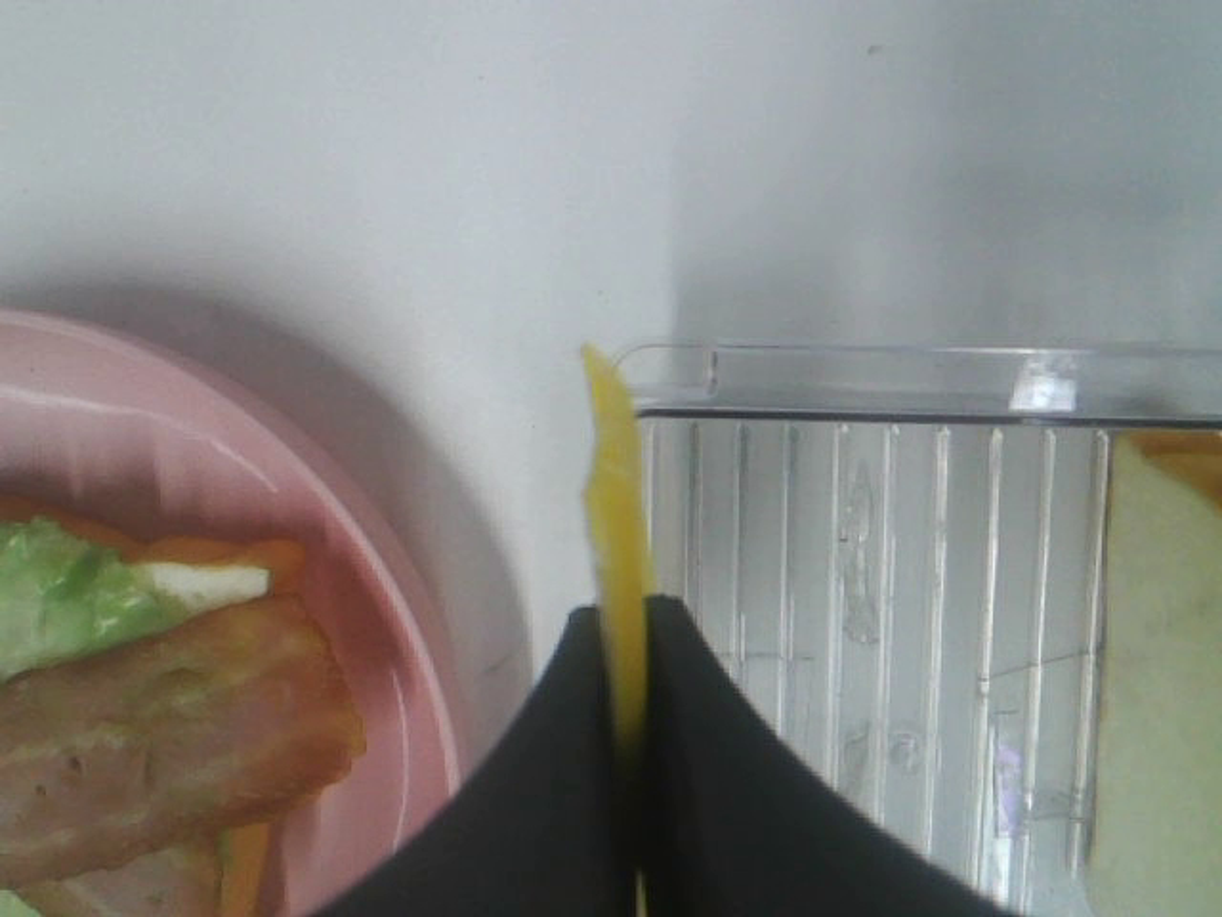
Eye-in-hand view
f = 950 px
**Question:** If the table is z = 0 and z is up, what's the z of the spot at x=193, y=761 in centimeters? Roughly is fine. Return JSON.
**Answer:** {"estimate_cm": 3}

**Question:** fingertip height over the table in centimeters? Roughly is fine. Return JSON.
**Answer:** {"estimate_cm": 10}

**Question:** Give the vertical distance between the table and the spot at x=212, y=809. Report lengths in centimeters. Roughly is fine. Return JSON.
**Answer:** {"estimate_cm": 3}

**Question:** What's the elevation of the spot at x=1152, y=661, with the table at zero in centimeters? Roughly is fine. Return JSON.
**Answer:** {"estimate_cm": 2}

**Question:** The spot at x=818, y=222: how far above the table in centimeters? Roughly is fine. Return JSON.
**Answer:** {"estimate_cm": 0}

